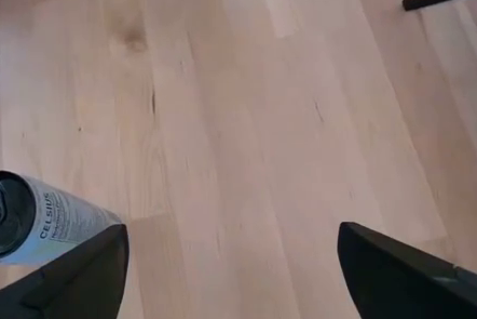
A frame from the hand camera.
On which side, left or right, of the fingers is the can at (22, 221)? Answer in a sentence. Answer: With the gripper as reference, the can at (22, 221) sits to the left.
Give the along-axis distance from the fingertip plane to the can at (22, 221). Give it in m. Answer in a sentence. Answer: The axial distance from the jaws to the can at (22, 221) is 0.088 m.
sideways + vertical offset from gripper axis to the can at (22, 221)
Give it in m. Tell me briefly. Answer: It's 0.114 m left and 0.034 m down.
